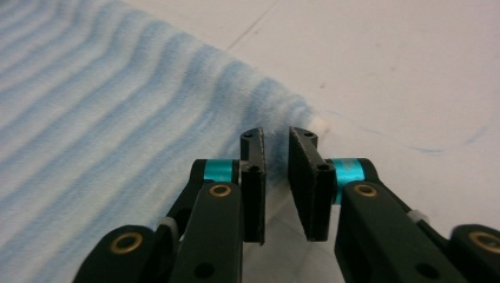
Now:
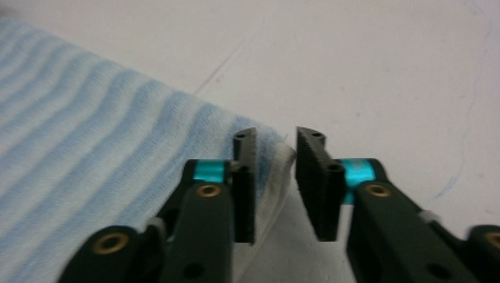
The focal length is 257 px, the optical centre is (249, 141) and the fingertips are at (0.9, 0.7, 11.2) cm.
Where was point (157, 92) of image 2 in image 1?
[189, 42]
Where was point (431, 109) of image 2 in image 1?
[463, 67]
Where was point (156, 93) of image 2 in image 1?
[188, 43]
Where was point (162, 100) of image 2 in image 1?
[193, 51]
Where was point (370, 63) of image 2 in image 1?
[405, 23]
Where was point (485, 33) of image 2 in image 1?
out of view
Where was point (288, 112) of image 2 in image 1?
[320, 71]
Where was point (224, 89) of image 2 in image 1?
[261, 41]
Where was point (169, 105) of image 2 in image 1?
[199, 56]
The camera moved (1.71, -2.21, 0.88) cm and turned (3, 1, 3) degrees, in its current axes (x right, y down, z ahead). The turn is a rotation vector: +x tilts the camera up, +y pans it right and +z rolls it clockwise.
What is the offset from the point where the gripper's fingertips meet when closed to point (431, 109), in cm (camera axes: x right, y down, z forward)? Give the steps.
Match in image 1: (463, 67)
Lens distortion: small
Without the rotation = (463, 67) rotated by (-3, -1, -3) degrees = (449, 72)
Disparity in y = 72 - 109 = -37 px
Pixels from centre = 72 - 141 = -69 px
Depth = (focal length * move down - pixels from centre * move ahead) / disparity = (257 * (-2.21) - (-69) * 0.88) / (-37) = (-567.97 - (-60.72)) / (-37) = -507.25 / (-37) = 13.7 cm
Right of the camera = (x - centre x) * depth / focal length = (431 - 249) * 13.7 / 257 = 9.7 cm
Down from the camera = (y - centre y) * depth / focal length = (109 - 141) * 13.7 / 257 = -1.7 cm
From the fingertips = (right, down, depth) - fingertips = (9.7, -1.7, 13.7) - (0.9, 0.7, 11.2) = (8.8, -2.4, 2.5) cm
Is that point where the fingertips would close? no
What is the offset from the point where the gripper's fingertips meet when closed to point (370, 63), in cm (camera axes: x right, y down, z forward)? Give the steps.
Match in image 1: (405, 23)
Lens distortion: small
Without the rotation = (405, 23) rotated by (-3, -1, -3) degrees = (390, 32)
Disparity in y = 32 - 63 = -31 px
Pixels from centre = 32 - 141 = -109 px
Depth = (focal length * move down - pixels from centre * move ahead) / disparity = (257 * (-2.21) - (-109) * 0.88) / (-31) = (-567.97 - (-95.92)) / (-31) = -472.05 / (-31) = 15.2 cm
Right of the camera = (x - centre x) * depth / focal length = (370 - 249) * 15.2 / 257 = 7.2 cm
Down from the camera = (y - centre y) * depth / focal length = (63 - 141) * 15.2 / 257 = -4.6 cm
From the fingertips = (right, down, depth) - fingertips = (7.2, -4.6, 15.2) - (0.9, 0.7, 11.2) = (6.3, -5.3, 4.0) cm
Is that point where the fingertips would close? no
